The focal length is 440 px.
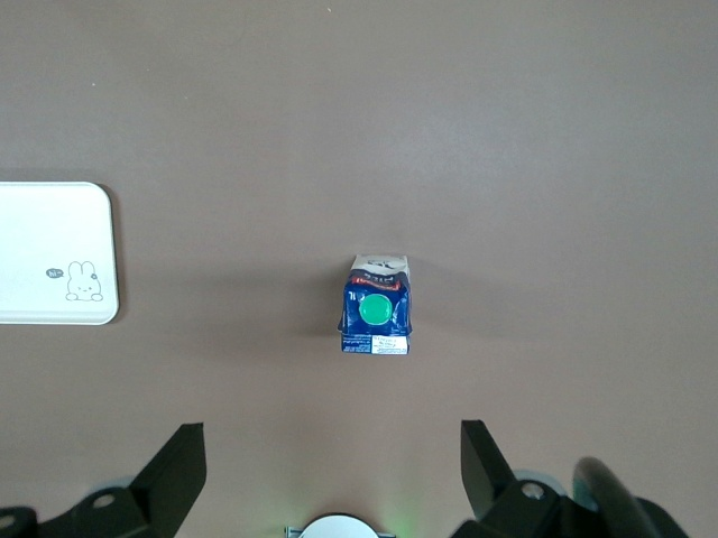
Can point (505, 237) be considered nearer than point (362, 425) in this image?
Yes

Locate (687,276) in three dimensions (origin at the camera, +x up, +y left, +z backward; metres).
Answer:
(-0.008, -0.482, -0.637)

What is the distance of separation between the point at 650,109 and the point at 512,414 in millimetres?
490

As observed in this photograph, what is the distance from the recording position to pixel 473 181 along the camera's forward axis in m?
0.630

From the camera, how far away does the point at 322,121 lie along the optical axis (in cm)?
62.7

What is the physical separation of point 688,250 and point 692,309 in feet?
0.299

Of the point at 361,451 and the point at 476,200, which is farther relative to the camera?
the point at 361,451

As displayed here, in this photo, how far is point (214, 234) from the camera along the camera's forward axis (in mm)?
661

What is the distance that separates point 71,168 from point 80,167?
1.5 cm

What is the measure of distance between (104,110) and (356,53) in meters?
0.381

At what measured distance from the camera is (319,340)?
0.680 m

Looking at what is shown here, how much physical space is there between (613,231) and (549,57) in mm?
264

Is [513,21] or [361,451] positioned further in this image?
[361,451]

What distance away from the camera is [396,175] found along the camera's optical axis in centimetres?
63.4

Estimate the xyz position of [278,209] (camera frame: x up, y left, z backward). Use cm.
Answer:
(9.3, 12.4, -65.1)

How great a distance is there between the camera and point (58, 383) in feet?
2.344

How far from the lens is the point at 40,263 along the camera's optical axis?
0.674 meters

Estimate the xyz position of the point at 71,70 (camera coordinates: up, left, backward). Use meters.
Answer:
(0.296, 0.427, -0.633)

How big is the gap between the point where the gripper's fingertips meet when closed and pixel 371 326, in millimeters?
296

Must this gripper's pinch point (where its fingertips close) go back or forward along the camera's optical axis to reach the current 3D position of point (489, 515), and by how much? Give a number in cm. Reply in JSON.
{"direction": "back", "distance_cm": 6.4}

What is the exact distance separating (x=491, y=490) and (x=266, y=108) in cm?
61.6

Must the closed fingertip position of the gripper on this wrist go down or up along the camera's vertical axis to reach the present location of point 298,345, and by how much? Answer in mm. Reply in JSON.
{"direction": "down", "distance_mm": 58}

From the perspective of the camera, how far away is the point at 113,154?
2.128 feet

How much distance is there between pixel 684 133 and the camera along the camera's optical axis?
0.605 meters

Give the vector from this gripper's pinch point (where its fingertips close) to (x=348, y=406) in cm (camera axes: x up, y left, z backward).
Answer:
(-15.8, 1.1, -53.2)
